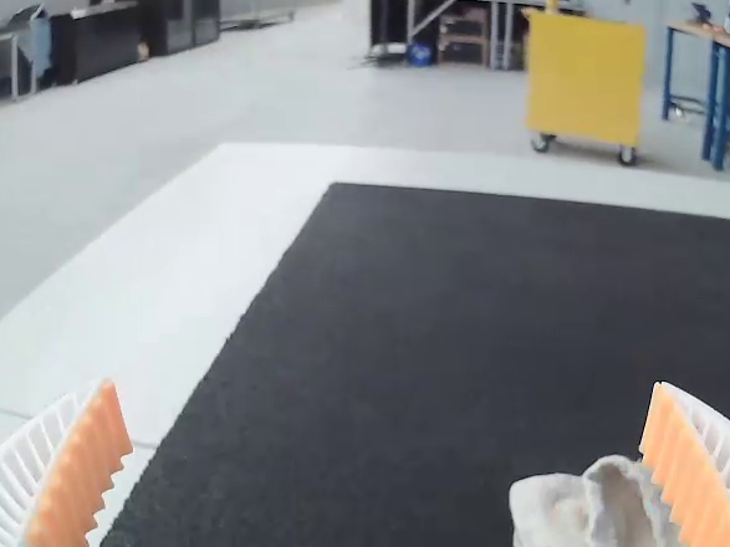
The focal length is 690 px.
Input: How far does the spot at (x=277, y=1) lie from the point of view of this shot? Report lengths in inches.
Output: 310.8 in
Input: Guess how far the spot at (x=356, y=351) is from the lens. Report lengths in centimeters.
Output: 52.2 cm
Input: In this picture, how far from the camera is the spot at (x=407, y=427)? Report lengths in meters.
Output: 0.437 m
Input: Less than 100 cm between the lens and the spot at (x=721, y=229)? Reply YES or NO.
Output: YES
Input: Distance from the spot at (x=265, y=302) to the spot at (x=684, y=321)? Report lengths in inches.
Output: 14.8 in
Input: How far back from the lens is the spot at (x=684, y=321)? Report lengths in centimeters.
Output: 56.1 cm
